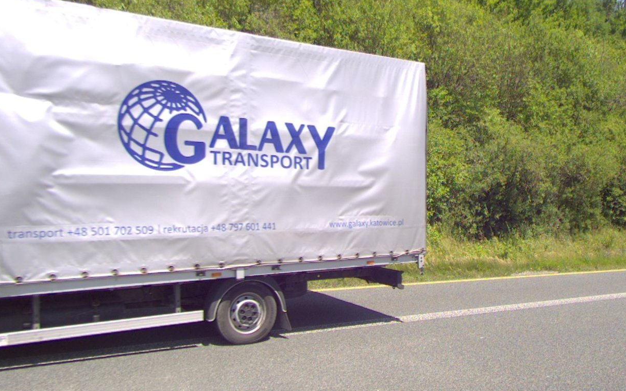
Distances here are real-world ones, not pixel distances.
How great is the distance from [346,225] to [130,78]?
8.94ft

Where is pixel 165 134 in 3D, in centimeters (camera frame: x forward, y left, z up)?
(494, 140, 55)

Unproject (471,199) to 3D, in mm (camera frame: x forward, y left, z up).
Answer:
(6814, -2169, -48)

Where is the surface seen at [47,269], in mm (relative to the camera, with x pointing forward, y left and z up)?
(4622, 2352, -633)

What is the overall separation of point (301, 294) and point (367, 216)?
1.19 metres

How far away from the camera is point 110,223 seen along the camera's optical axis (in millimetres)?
4677

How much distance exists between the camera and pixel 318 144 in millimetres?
5749

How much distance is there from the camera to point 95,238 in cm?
476

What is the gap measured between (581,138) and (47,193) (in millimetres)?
21278

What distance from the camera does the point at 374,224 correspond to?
6117mm

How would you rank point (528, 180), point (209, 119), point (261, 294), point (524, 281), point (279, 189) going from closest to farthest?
point (209, 119)
point (279, 189)
point (261, 294)
point (524, 281)
point (528, 180)

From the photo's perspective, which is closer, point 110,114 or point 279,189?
point 110,114

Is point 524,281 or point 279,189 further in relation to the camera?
point 524,281

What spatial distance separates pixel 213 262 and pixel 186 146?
1126 mm

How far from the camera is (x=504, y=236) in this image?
53.5 feet

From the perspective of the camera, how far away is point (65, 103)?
4637 mm

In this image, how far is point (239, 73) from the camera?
5.25 meters

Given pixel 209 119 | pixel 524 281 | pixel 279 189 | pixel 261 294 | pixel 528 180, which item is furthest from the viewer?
pixel 528 180

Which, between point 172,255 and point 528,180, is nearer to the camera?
point 172,255

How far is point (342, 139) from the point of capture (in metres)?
5.91

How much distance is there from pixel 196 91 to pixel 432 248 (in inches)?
137

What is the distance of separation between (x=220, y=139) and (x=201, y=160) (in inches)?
11.8

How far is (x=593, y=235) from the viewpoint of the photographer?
1874 cm
